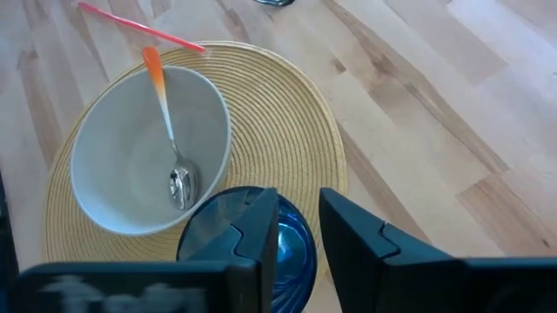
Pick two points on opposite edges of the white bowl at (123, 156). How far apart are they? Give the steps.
Actual span ~ 16.5 cm
Opposite edges: (86, 213), (216, 88)
Apparent span = sqrt((216 - 86)**2 + (213 - 88)**2) = 180 px
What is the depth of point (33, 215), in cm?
34.9
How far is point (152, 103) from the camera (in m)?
0.316
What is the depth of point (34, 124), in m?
0.394
